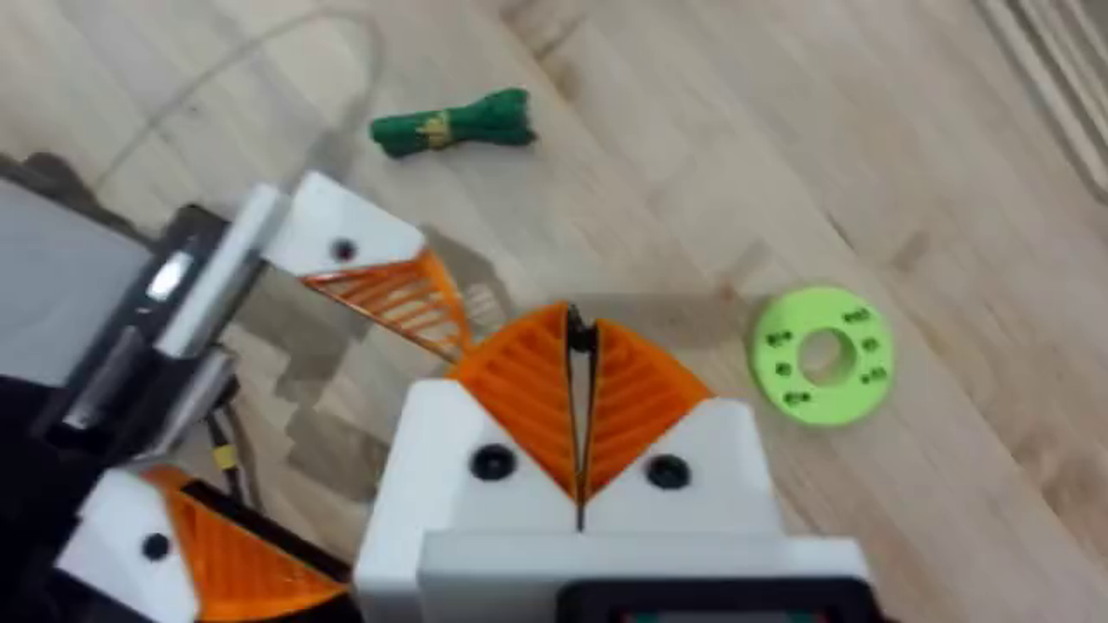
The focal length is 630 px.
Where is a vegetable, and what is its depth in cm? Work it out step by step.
Pixel: (454, 125)
Opposite edges: (369, 130), (529, 116)
Span in pixels = √((529 - 369)² + (130 - 116)²) = 161 px
Physical span ≈ 10.0 cm
Depth = focal length × physical span / span in pixels = 630 × 10.0 / 161 = 39.1 cm
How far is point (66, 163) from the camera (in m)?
0.42
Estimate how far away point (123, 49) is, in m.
0.42
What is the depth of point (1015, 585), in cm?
42.0
